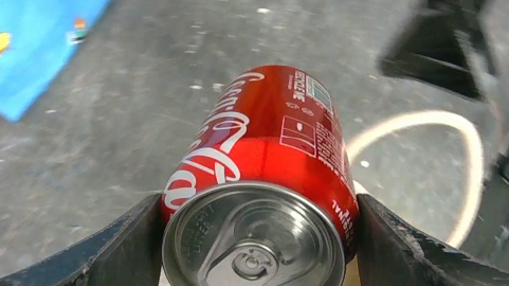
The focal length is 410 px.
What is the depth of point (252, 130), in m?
0.13
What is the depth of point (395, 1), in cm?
54.2
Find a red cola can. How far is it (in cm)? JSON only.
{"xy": [260, 209], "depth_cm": 11.5}
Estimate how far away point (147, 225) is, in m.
0.12
